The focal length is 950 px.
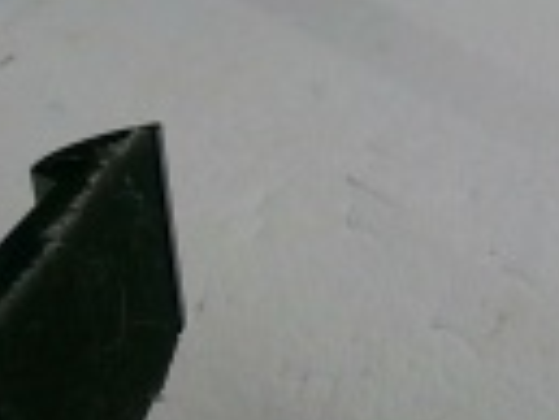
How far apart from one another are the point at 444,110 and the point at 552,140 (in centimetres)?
2.6

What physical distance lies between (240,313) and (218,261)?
0.51 inches

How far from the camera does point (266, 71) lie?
221 millimetres

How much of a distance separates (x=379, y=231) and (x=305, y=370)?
0.04 meters

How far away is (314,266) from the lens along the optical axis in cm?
18.7

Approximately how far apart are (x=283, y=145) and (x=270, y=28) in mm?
38

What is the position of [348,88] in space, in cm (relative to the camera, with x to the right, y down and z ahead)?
(1.7, -2.8, 21.8)

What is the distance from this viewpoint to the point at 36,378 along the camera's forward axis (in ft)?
0.26

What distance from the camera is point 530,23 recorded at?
0.761 feet

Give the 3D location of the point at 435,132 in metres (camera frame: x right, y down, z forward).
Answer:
(0.035, -0.018, 0.209)

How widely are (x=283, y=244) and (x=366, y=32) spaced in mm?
66

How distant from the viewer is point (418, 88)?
0.22 metres

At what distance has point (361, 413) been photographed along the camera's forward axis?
0.550 ft

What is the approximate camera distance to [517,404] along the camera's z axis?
16.7cm

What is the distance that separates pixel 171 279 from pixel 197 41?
128 mm

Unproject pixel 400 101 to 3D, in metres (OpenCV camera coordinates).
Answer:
(0.028, -0.025, 0.215)

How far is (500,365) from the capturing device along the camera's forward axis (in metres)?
0.17

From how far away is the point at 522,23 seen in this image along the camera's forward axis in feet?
0.76
